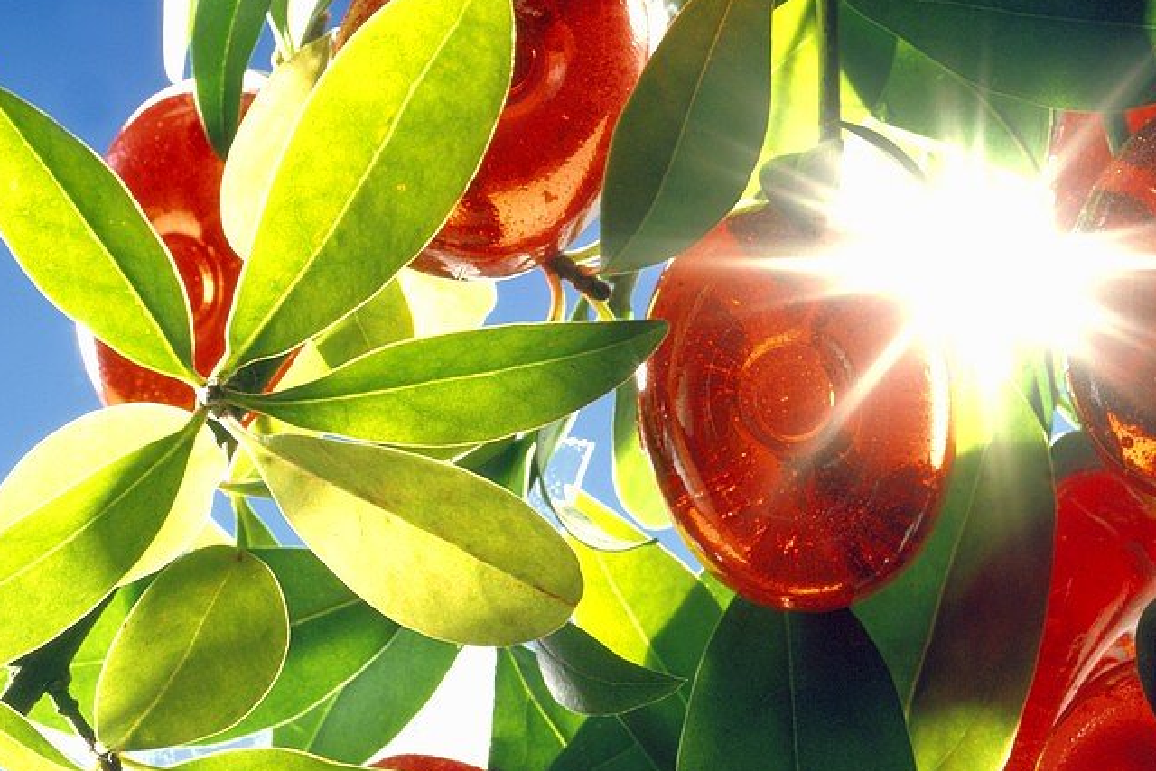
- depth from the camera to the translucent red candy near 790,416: 176 mm
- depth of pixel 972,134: 223 mm
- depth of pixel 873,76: 226 mm
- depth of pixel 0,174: 174 mm
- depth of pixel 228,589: 178 mm
